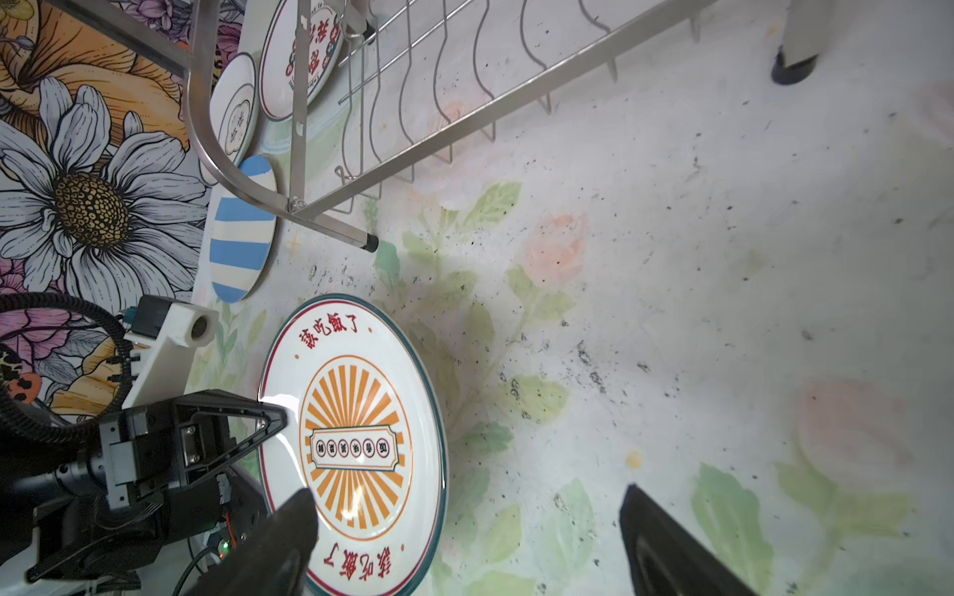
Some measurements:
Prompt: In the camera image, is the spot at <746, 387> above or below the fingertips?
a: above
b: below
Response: a

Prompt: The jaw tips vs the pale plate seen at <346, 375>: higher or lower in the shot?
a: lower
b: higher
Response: a

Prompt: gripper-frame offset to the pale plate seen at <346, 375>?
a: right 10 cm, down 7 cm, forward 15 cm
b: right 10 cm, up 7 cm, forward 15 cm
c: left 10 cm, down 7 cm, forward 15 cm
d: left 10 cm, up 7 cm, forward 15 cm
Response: c

